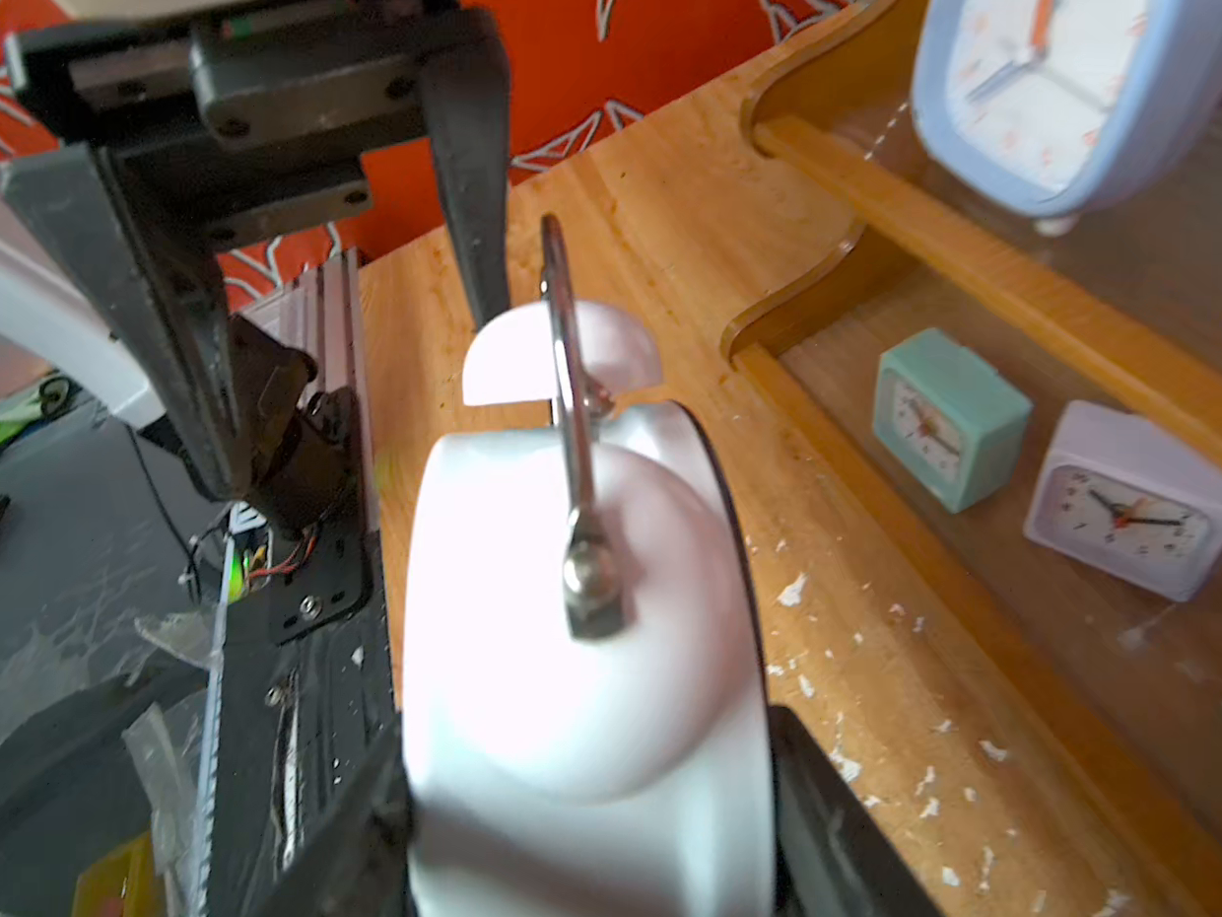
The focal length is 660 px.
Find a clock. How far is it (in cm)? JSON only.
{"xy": [1134, 503], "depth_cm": 25.5}
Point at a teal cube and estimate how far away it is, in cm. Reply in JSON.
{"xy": [950, 413], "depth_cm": 29.4}
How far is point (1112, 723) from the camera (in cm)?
27.2
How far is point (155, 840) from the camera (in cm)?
38.1
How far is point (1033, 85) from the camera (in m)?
0.22
